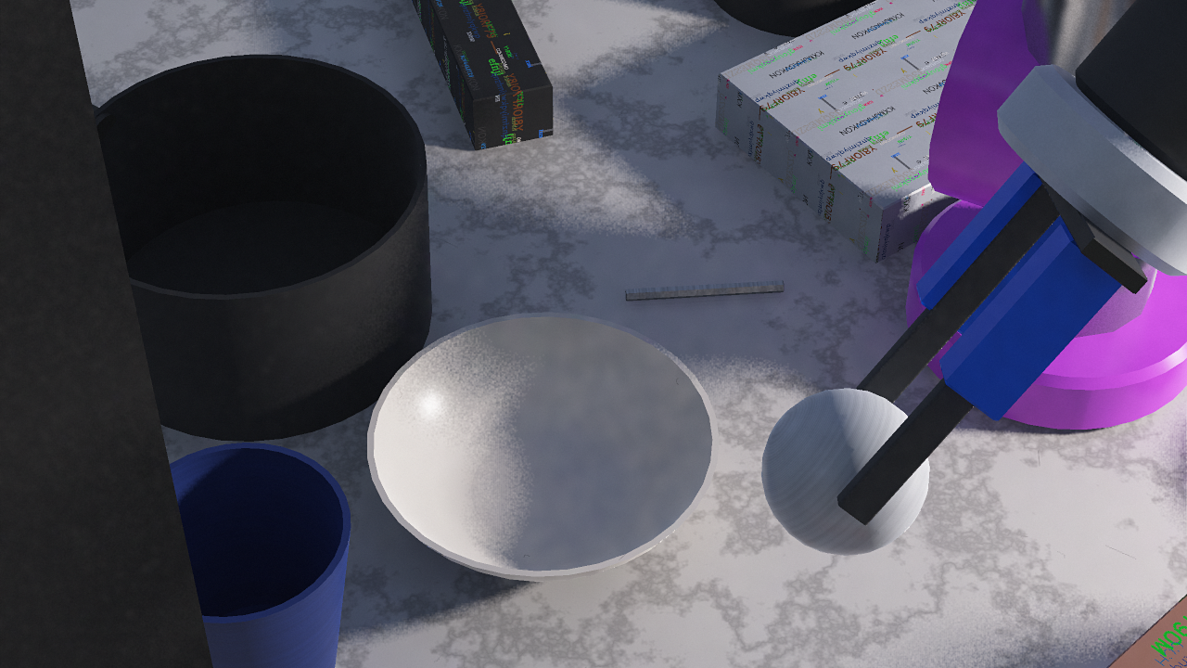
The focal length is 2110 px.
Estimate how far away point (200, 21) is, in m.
1.20
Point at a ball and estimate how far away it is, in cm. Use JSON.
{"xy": [828, 464], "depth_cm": 67.2}
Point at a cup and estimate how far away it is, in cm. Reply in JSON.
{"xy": [265, 553], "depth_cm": 89.2}
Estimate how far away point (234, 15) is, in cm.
120.7
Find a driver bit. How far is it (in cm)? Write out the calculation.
Pixel: (704, 290)
Endpoints: (625, 295), (783, 286)
Size in the image = sqrt((783 - 625)^2 + (295 - 286)^2) = 158 px
Actual size ≈ 7.9 cm
Distance = focal length * actual size / size in the image = 2110 * 7.9 / 158 = 105.5 cm
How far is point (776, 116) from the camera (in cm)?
108.6
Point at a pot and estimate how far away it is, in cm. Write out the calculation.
Pixel: (267, 218)
Endpoints: (243, 55), (323, 428)
Size in the image = sqrt((323 - 243)^2 + (428 - 55)^2) = 381 px
Actual size ≈ 19.0 cm
Distance = focal length * actual size / size in the image = 2110 * 19.0 / 381 = 105.2 cm
